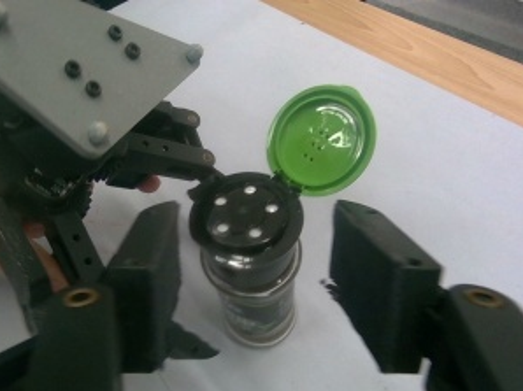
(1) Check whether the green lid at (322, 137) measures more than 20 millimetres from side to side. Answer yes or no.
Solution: yes
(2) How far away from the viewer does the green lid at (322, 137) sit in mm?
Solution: about 142 millimetres
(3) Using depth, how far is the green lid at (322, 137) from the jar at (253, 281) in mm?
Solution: about 59 millimetres
